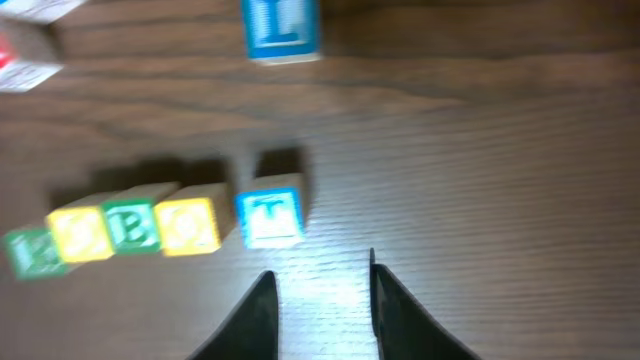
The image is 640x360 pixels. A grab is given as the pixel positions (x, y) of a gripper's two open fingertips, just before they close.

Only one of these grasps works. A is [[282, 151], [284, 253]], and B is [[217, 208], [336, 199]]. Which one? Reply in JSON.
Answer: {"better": "A", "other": "blocked"}

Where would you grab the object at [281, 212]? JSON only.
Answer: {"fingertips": [[267, 144], [293, 258]]}

